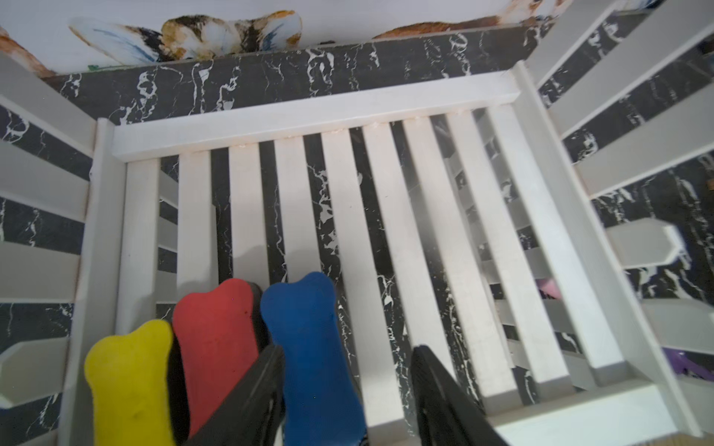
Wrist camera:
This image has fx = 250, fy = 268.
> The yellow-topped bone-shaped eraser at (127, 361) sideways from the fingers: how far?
Compared with the fingertips, the yellow-topped bone-shaped eraser at (127, 361) sits off to the side by 10.0 cm to the left.
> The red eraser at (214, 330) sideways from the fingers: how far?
Compared with the fingertips, the red eraser at (214, 330) sits off to the side by 6.3 cm to the left.
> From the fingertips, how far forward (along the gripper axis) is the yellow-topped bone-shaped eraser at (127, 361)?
Along where the gripper points, the separation between its tips and the yellow-topped bone-shaped eraser at (127, 361) is 1.1 cm.
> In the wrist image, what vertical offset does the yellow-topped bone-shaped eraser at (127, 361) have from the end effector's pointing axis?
In the wrist camera image, the vertical offset of the yellow-topped bone-shaped eraser at (127, 361) from the gripper's pointing line is 1.7 cm down.
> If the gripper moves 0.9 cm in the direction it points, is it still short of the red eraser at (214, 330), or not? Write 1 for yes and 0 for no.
1
